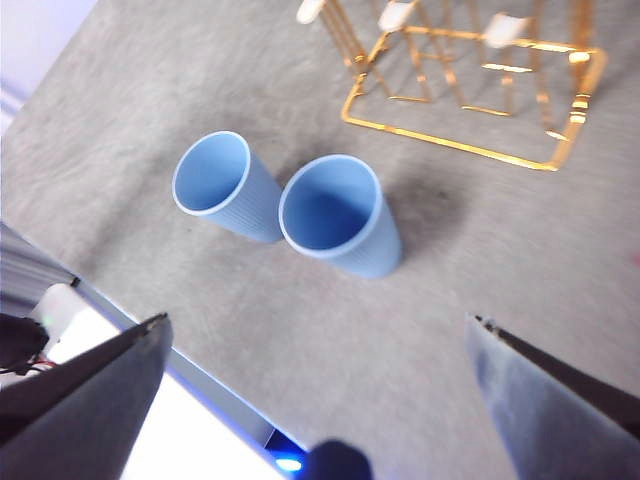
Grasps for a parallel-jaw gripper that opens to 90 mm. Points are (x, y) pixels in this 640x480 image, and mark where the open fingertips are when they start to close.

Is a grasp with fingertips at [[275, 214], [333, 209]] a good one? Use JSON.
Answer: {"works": true}

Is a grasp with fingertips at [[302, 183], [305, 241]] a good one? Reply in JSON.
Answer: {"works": false, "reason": "finger_hits_object"}

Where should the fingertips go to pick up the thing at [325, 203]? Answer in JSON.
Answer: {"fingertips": [[300, 256], [382, 179]]}

